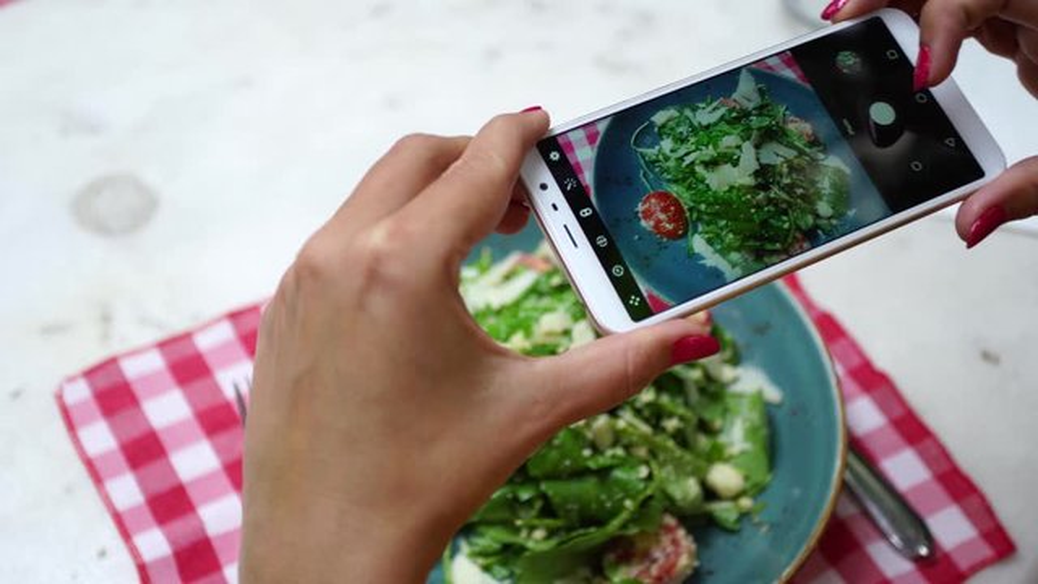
Measured from the camera, the white smartphone @ <753, 172> is 60.9 cm away.
Pixel <127, 297> sits 75.8 cm from the camera.
Between the white smartphone @ <753, 172> and pixel <127, 297>, the distance is 31.1 cm.
Measured from the camera, the closer of pixel <219, 21> and pixel <910, 399> is pixel <910, 399>.
